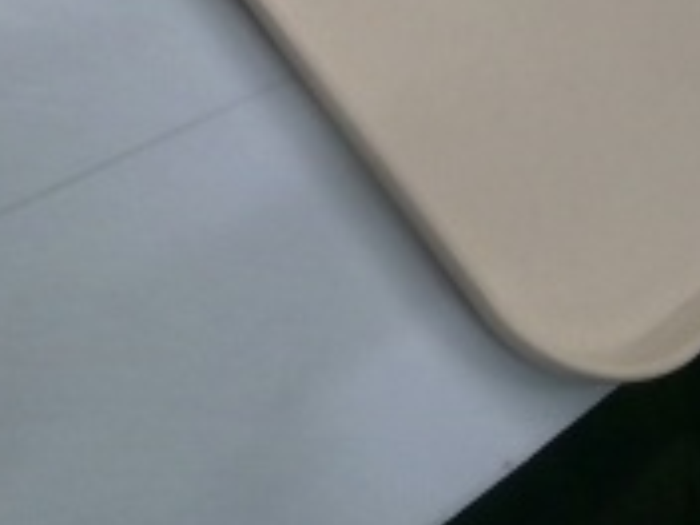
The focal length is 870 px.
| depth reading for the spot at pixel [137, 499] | 17.0cm. |
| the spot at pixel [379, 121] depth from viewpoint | 21.7cm. |
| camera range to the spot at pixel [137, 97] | 20.6cm. |
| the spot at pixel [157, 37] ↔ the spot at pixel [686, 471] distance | 20.2cm. |
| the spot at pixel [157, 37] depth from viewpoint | 21.4cm. |
